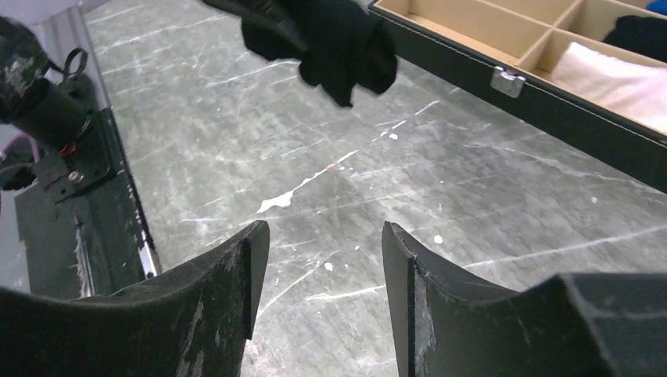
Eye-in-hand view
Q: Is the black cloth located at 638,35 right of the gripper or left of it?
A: Compared with the jaws, the black cloth located at 638,35 is off to the right.
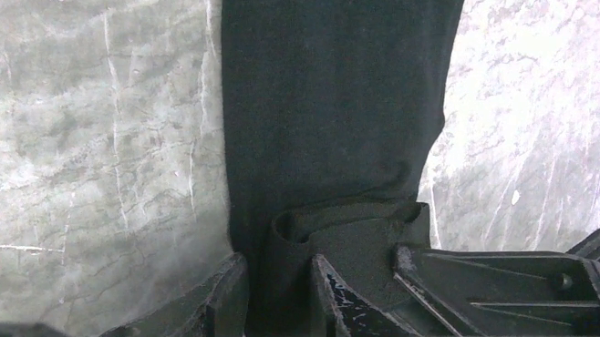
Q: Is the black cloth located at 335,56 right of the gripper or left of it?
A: Compared with the jaws, the black cloth located at 335,56 is off to the right.
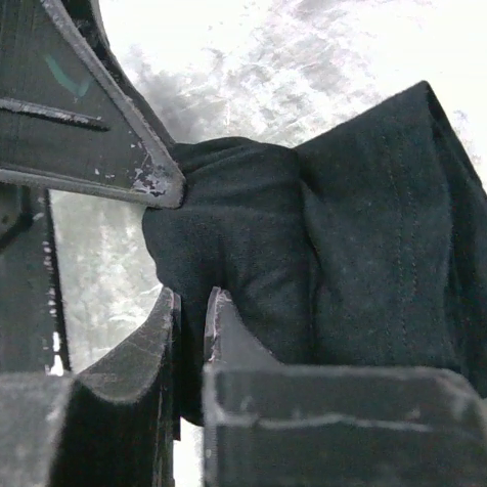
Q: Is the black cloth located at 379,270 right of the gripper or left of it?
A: Compared with the jaws, the black cloth located at 379,270 is off to the right.
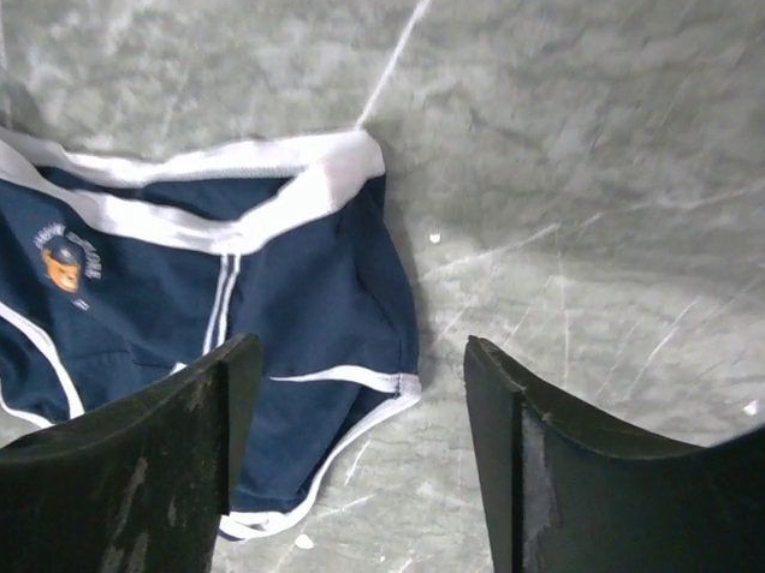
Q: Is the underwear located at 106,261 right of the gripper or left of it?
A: Compared with the jaws, the underwear located at 106,261 is off to the left.
